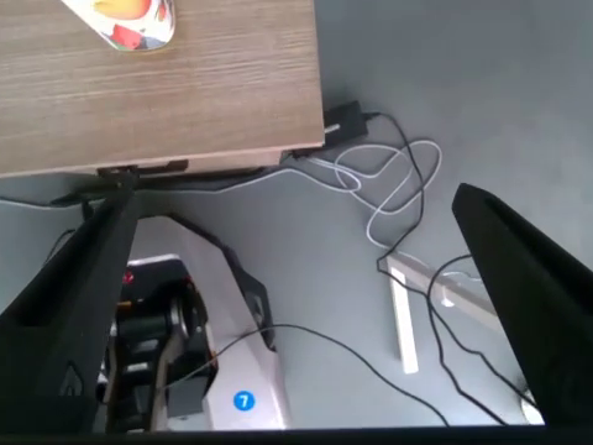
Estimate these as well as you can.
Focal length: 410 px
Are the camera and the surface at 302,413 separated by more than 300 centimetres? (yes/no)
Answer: no
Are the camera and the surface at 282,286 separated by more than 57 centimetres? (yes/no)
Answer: yes
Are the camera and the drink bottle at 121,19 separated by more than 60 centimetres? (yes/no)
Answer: no
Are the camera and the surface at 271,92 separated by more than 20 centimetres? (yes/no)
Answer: yes
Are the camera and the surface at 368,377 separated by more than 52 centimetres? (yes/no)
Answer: yes
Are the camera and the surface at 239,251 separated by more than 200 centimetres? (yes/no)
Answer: no
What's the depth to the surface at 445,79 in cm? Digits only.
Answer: 109.4
